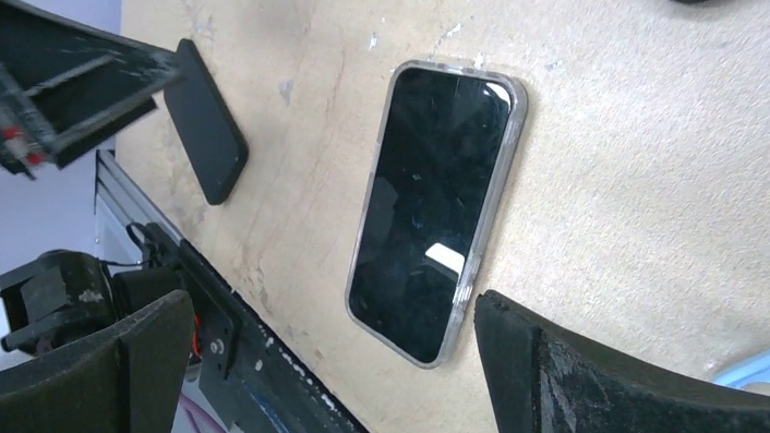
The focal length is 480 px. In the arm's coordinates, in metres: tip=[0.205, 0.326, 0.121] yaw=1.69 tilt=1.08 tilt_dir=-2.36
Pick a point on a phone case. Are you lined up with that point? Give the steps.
Phone case: pixel (513, 97)
Going straight down, the gripper lands at: (512, 264)
Gap right in the picture ≈ 0.004 m
Gap up in the picture ≈ 0.073 m
Picture right, in the arm's axes = (cos(yaw), sin(yaw)) = (cos(1.69), sin(1.69)) = (-0.119, 0.993)
Picture up, in the arm's axes = (-sin(yaw), cos(yaw)) = (-0.993, -0.119)
Move = gap right × picture right + gap up × picture up = 0.004 × (-0.119, 0.993) + 0.073 × (-0.993, -0.119) = (-0.073, -0.005) m
Goal = tip + move = (0.205, 0.326) + (-0.073, -0.005) = (0.132, 0.321) m
Distance to move = √((-0.073)² + (-0.005)²) = 0.073 m
Lined up (within 0.02 m)? 0.073 ≥ 0.02, so no
